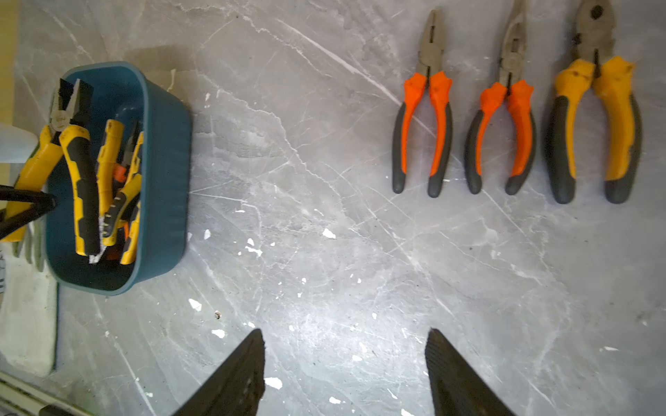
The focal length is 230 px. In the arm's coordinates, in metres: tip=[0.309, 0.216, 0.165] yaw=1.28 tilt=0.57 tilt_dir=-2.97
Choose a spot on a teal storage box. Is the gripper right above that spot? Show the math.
Teal storage box: at (128, 98)
Where the gripper would land: (382, 268)
Offset right in the image ≈ -0.344 m
Offset up in the image ≈ 0.200 m
Image right, in the arm's axes = (cos(yaw), sin(yaw)) = (cos(1.28), sin(1.28)) = (0.287, 0.958)
Image up, in the arm's axes = (-sin(yaw), cos(yaw)) = (-0.958, 0.287)
Move = offset right · image right + offset up · image up = -0.344 · (0.287, 0.958) + 0.200 · (-0.958, 0.287) = (-0.290, -0.272) m
Target = tip + move = (0.309, 0.216) + (-0.290, -0.272) = (0.019, -0.056) m
Length of the move = √((-0.290)² + (-0.272)²) = 0.398 m
Lined up (within 0.02 m)? 0.398 ≥ 0.02, so no
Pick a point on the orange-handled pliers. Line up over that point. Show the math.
Orange-handled pliers: at (428, 67)
Where the gripper would land: (382, 268)
Offset right in the image ≈ 0.046 m
Offset up in the image ≈ 0.186 m
Image right, in the arm's axes = (cos(yaw), sin(yaw)) = (cos(1.28), sin(1.28)) = (0.287, 0.958)
Image up, in the arm's axes = (-sin(yaw), cos(yaw)) = (-0.958, 0.287)
Move = offset right · image right + offset up · image up = 0.046 · (0.287, 0.958) + 0.186 · (-0.958, 0.287) = (-0.165, 0.097) m
Target = tip + move = (0.309, 0.216) + (-0.165, 0.097) = (0.144, 0.313) m
Length of the move = √((-0.165)² + 0.097²) = 0.191 m
Lined up before moving (within 0.02 m)? 0.191 ≥ 0.02, so no
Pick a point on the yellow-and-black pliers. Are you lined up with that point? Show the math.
Yellow-and-black pliers: at (63, 136)
Where the gripper would land: (382, 268)
Offset right in the image ≈ -0.302 m
Offset up in the image ≈ 0.121 m
Image right, in the arm's axes = (cos(yaw), sin(yaw)) = (cos(1.28), sin(1.28)) = (0.287, 0.958)
Image up, in the arm's axes = (-sin(yaw), cos(yaw)) = (-0.958, 0.287)
Move = offset right · image right + offset up · image up = -0.302 · (0.287, 0.958) + 0.121 · (-0.958, 0.287) = (-0.203, -0.255) m
Target = tip + move = (0.309, 0.216) + (-0.203, -0.255) = (0.106, -0.039) m
Length of the move = √((-0.203)² + (-0.255)²) = 0.326 m
Lined up (within 0.02 m)? 0.326 ≥ 0.02, so no
